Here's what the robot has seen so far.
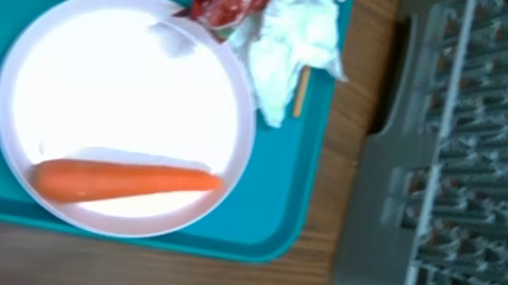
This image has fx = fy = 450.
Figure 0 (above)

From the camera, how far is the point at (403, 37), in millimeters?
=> 513 millimetres
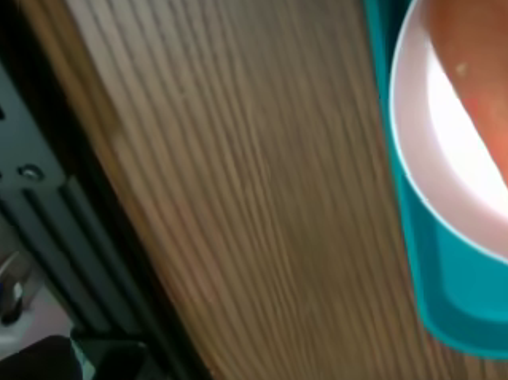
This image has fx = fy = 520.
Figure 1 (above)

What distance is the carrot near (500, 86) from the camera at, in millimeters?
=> 151 millimetres
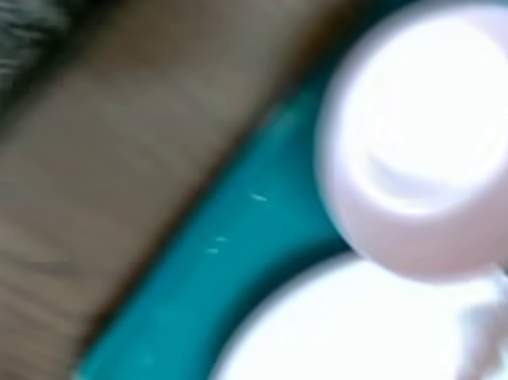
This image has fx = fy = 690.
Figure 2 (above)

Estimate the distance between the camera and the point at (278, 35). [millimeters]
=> 291 millimetres
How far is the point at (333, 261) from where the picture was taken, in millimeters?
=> 332 millimetres
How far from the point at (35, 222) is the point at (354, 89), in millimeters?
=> 143 millimetres
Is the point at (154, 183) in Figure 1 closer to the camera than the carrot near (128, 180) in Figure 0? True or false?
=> true
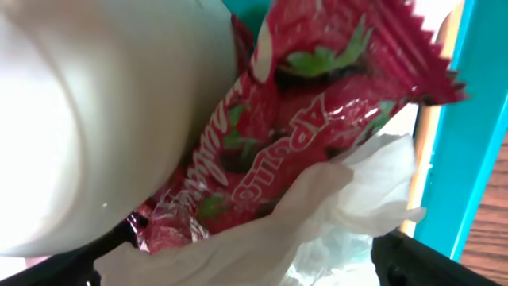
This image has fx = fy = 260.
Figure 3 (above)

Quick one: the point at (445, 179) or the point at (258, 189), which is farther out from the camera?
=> the point at (445, 179)
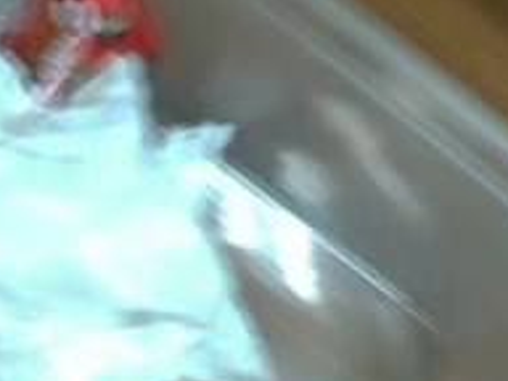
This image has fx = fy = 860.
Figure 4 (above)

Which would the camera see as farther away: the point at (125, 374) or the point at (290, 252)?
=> the point at (290, 252)
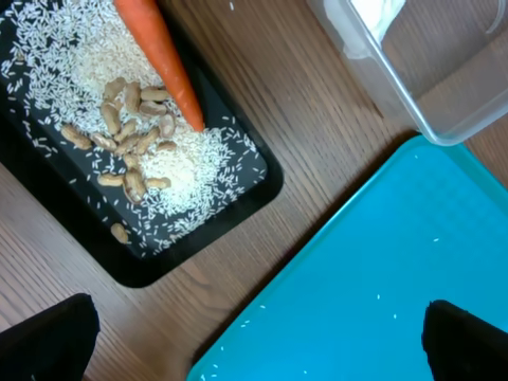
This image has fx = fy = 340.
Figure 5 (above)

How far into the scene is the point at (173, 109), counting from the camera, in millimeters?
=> 319 millimetres
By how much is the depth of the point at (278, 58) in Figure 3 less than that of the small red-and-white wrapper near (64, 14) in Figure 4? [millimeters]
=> 194 millimetres
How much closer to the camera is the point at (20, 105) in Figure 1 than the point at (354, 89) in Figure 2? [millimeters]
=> 37 millimetres
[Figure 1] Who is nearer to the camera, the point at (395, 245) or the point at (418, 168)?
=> the point at (418, 168)
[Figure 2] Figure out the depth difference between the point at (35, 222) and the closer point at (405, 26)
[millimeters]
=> 54 millimetres
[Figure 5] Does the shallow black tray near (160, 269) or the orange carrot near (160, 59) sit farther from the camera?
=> the shallow black tray
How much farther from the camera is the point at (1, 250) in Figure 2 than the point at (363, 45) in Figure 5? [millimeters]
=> 56 millimetres
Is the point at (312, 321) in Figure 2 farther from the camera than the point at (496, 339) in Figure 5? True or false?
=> true
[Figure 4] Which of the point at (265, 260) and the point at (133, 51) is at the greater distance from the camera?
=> the point at (265, 260)
